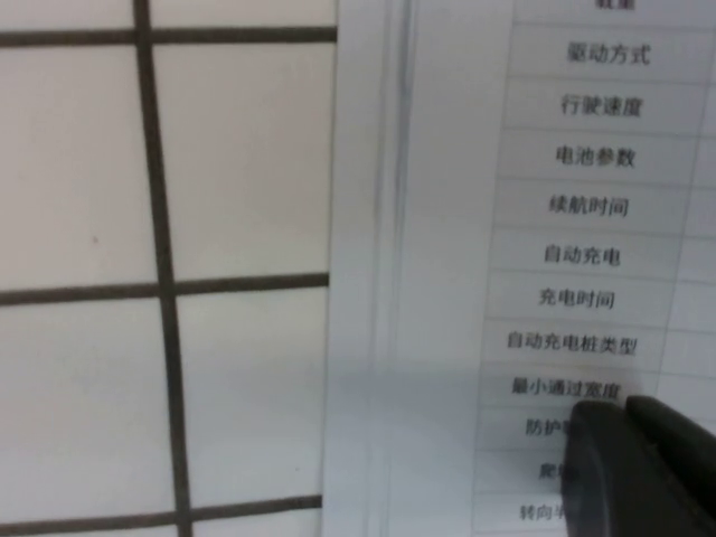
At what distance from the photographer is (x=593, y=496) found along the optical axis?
97mm

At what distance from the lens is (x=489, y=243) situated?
12.6cm

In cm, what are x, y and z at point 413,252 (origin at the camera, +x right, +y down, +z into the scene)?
(1.1, -0.5, 12.7)

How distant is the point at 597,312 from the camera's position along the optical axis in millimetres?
126

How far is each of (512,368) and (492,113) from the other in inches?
1.88

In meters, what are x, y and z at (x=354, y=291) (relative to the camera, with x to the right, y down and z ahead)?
(0.000, 0.003, 0.130)

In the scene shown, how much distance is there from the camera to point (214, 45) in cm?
12.4

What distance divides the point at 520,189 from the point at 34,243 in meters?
0.09

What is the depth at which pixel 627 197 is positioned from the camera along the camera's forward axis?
0.12 m

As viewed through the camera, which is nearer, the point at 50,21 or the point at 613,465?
the point at 613,465

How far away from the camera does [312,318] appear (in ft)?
0.43

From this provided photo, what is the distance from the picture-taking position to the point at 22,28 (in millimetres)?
124

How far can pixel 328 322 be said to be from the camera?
5.20 inches

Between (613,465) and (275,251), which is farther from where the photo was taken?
(275,251)

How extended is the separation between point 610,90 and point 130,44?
86 mm

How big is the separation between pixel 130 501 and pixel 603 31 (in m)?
0.13

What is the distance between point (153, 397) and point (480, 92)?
0.280 feet

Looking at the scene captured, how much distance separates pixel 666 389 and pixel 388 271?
5.6 centimetres

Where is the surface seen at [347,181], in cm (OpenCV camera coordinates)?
(-0.1, -1.8, 12.7)

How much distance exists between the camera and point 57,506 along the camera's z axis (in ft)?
0.45
